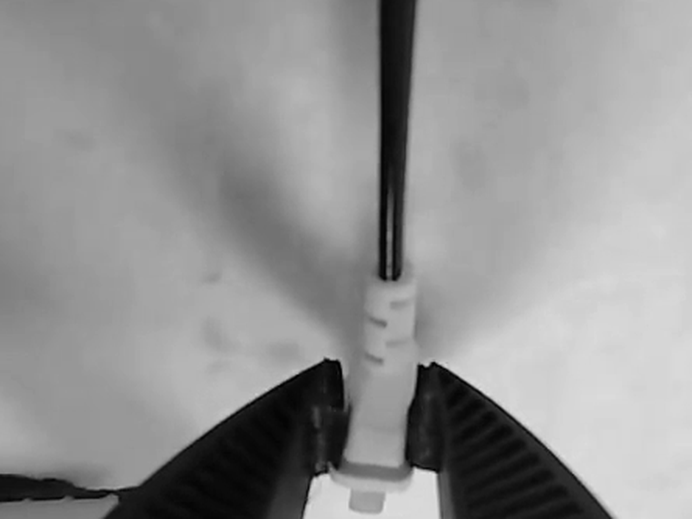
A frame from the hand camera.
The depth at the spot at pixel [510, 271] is 0.105 m.
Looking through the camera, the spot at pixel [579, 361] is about 0.113 m away.
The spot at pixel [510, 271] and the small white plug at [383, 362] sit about 0.026 m from each other.
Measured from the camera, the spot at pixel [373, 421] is 0.119 m away.
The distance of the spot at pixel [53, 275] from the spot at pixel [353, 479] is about 0.066 m.
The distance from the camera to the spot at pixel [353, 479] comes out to 0.119 m.
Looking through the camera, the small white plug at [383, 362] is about 0.115 m away.
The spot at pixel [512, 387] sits 0.121 m from the camera.
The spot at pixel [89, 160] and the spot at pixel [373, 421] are 0.062 m apart.
